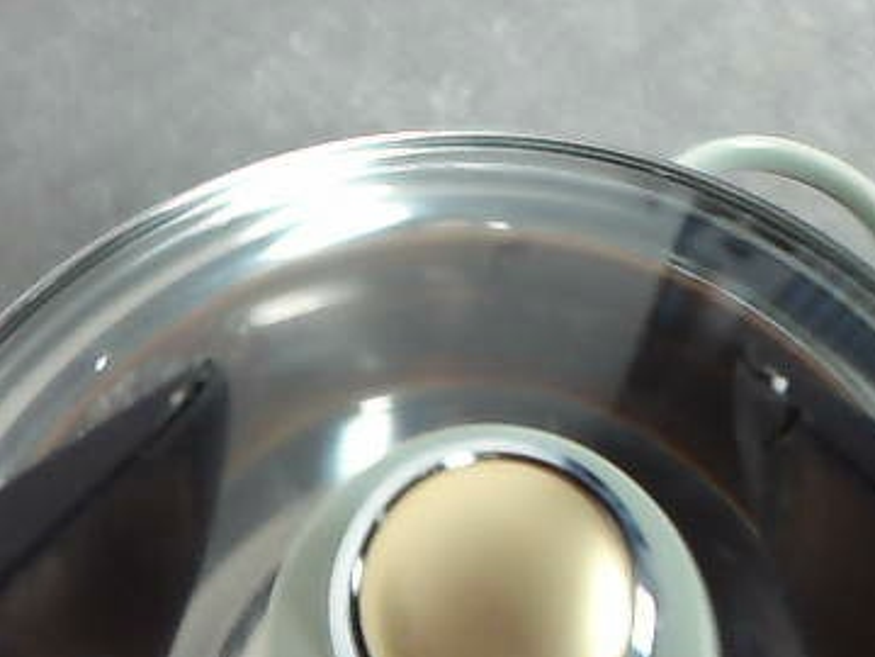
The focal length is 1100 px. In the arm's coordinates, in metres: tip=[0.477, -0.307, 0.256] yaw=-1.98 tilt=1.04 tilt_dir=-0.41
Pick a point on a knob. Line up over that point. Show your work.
Knob: at (494, 592)
Going straight down, the gripper lands at: (483, 515)
Gap right in the picture ≈ 0.002 m
Gap up in the picture ≈ -0.011 m
Picture right, in the arm's axes = (cos(yaw), sin(yaw)) = (cos(-1.98), sin(-1.98)) = (-0.398, -0.917)
Picture up, in the arm's axes = (-sin(yaw), cos(yaw)) = (0.917, -0.398)
Move = gap right × picture right + gap up × picture up = 0.002 × (-0.398, -0.917) + (-0.011) × (0.917, -0.398) = (-0.011, 0.003) m
New position = tip + move = (0.477, -0.307) + (-0.011, 0.003) = (0.466, -0.304) m
Length of the move = √((-0.011)² + 0.003²) = 0.011 m
Lined up to begin with (within 0.02 m)? 0.011 < 0.02, so yes
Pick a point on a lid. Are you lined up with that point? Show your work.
Lid: at (414, 290)
Going straight down, the gripper lands at: (483, 515)
Gap right in the picture ≈ -0.017 m
Gap up in the picture ≈ 0.082 m
Picture right, in the arm's axes = (cos(yaw), sin(yaw)) = (cos(-1.98), sin(-1.98)) = (-0.398, -0.917)
Picture up, in the arm's axes = (-sin(yaw), cos(yaw)) = (0.917, -0.398)
Move = gap right × picture right + gap up × picture up = -0.017 × (-0.398, -0.917) + 0.082 × (0.917, -0.398) = (0.082, -0.017) m
New position = tip + move = (0.477, -0.307) + (0.082, -0.017) = (0.559, -0.324) m
Length of the move = √(0.082² + (-0.017)²) = 0.084 m
Lined up (within 0.02 m)? 0.084 ≥ 0.02, so no
